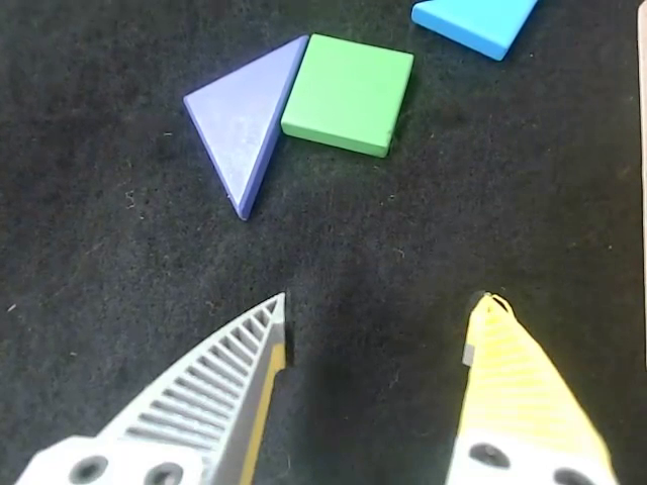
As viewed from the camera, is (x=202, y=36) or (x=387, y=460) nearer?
(x=387, y=460)

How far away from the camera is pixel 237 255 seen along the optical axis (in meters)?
0.156

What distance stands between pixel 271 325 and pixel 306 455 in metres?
0.057

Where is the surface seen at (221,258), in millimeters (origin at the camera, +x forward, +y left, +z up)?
(156, 31, -7)

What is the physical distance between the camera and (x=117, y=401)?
0.151 meters

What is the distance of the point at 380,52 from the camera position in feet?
0.512

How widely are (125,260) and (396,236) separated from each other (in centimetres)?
9.3

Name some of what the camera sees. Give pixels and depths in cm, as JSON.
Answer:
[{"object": "black cloth", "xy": [102, 303], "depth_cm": 15.7}]

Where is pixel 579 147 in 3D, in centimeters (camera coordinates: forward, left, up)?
(15.3, -8.8, 3.0)

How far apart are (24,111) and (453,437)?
186 millimetres

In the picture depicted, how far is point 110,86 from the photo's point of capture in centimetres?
16.9

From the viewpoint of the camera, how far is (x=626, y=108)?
0.154 meters

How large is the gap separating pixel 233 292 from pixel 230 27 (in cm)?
9.7

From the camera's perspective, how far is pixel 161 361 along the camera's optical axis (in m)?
0.152

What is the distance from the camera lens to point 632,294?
14.5 centimetres

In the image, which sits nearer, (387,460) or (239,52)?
(387,460)

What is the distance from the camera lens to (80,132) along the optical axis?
16.7 centimetres
